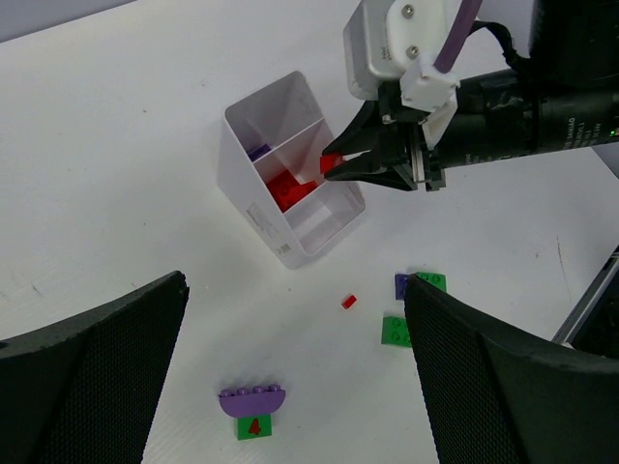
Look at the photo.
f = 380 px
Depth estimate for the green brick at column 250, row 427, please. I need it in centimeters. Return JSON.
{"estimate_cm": 34.8}
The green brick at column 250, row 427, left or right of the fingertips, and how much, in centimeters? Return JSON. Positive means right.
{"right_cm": -4.8}
